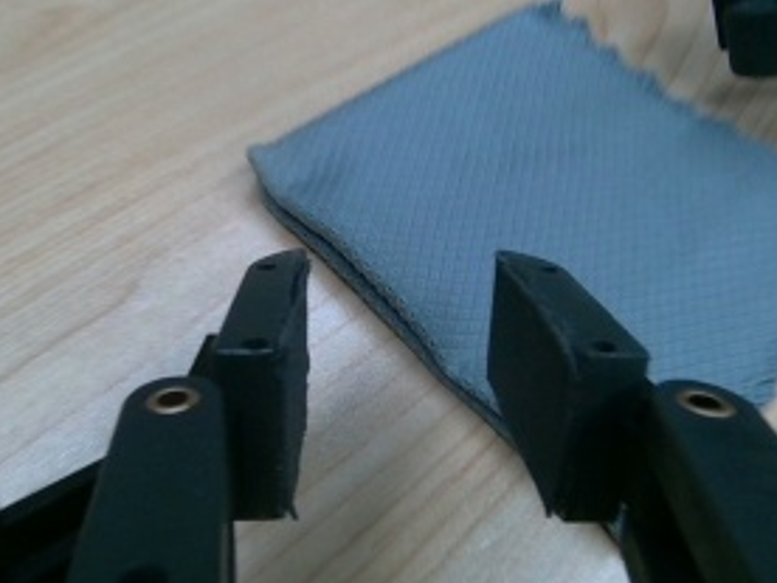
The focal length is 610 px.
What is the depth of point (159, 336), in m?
0.127
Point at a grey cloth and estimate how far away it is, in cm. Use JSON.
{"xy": [522, 147], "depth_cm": 16.8}
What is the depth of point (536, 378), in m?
0.080
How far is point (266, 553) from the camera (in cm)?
10.7
